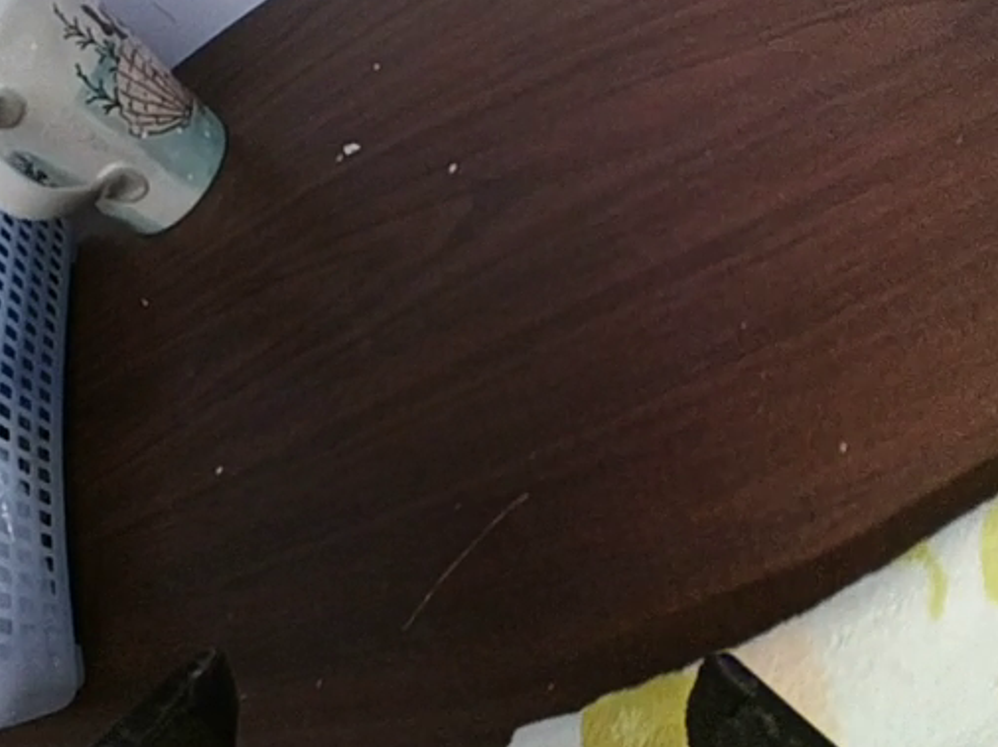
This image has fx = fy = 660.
Q1. If I crop the image to keep only what lies left of the gripper, will the cream mug still be in the crop?
A1. yes

Q2. Is a small leftward camera yaw a good way to centre the cream mug?
A2. yes

